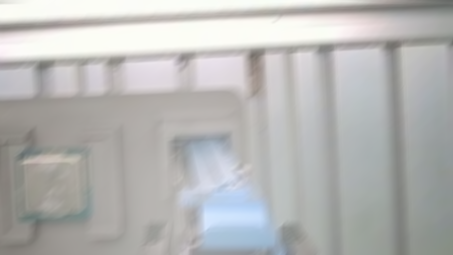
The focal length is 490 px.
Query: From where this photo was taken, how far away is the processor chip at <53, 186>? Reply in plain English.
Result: It's roughly 25.4 cm from the lens.
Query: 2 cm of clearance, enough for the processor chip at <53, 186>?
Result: nope
